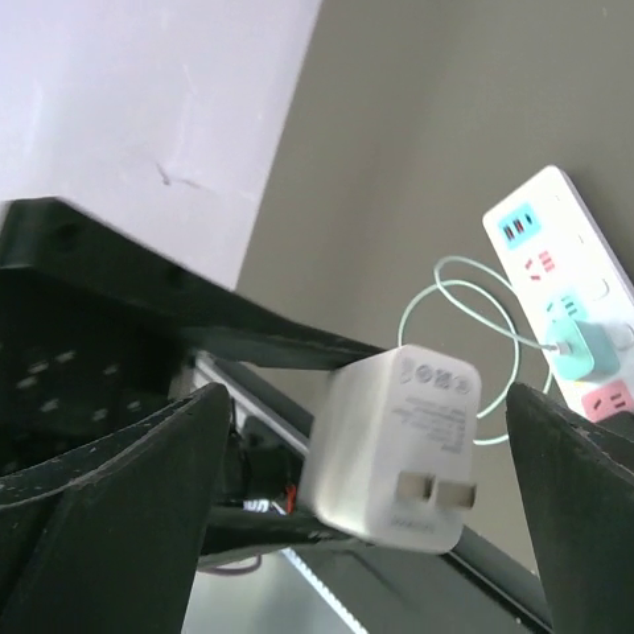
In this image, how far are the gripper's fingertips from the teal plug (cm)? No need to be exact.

24

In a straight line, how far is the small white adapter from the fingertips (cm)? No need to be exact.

2

